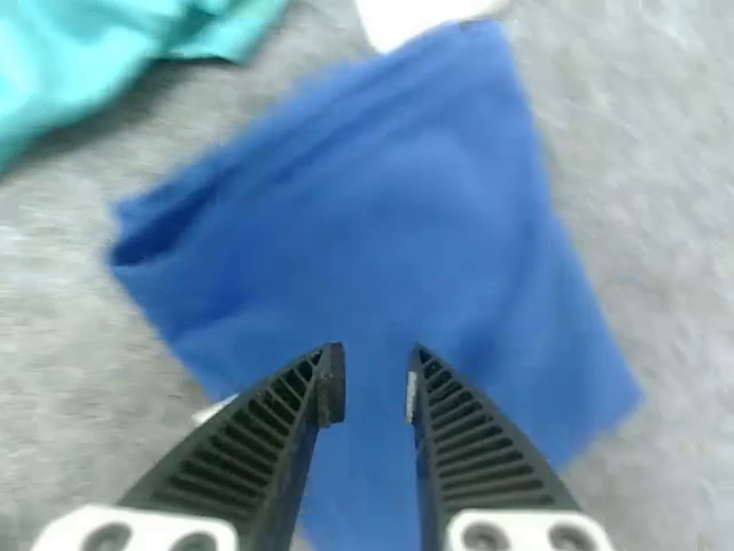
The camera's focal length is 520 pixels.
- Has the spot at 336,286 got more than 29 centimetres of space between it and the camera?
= No.
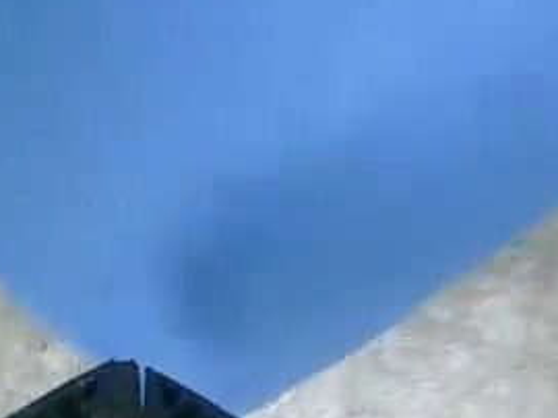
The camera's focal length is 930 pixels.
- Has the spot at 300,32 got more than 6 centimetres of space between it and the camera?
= Yes.
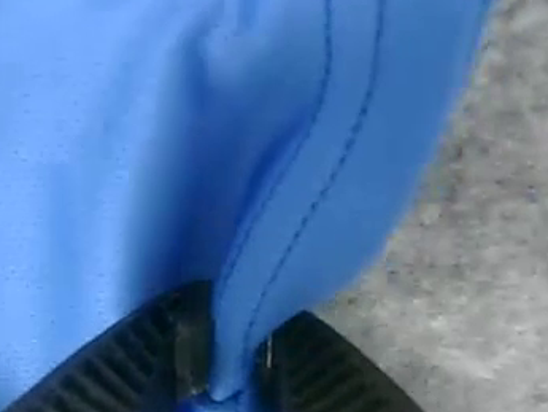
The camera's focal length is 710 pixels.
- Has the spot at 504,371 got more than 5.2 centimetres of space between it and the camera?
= Yes.
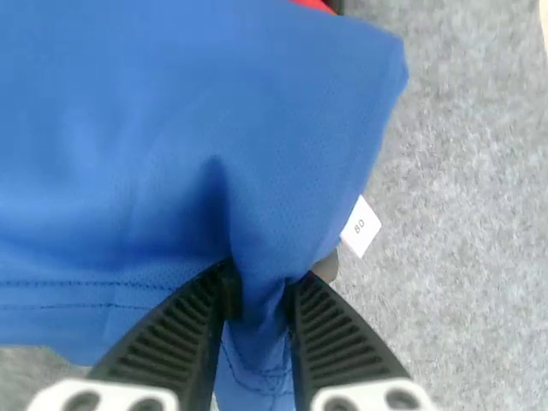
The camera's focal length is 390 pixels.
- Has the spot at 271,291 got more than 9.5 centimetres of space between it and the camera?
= Yes.
